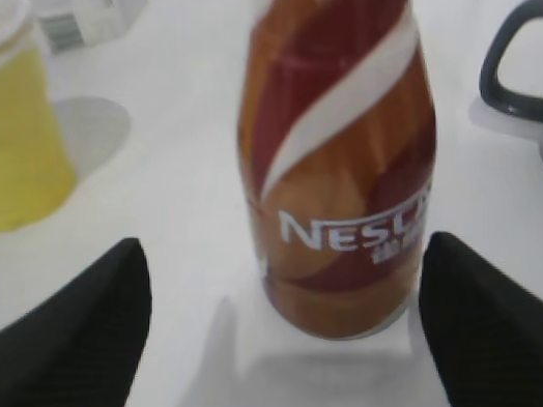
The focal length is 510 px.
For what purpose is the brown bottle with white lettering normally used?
It is normally used to hold a coffee drink.

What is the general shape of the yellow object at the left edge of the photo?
The yellow object is roughly cylindrical.

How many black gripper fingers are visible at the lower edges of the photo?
Two gripper fingers.

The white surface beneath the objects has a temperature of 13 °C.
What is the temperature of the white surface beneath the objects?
The temperature of the white surface is 13 °C.

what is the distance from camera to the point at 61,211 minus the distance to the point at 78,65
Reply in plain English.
I'd say -80mm.

